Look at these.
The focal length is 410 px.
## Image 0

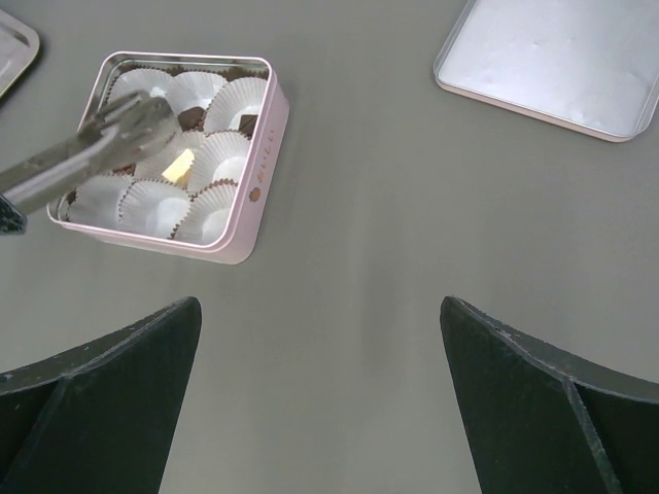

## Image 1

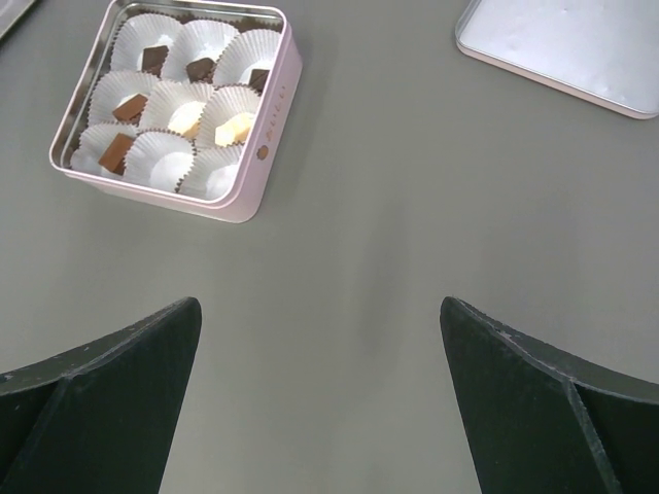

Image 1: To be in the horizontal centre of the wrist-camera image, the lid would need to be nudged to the left.
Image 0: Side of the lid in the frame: right.
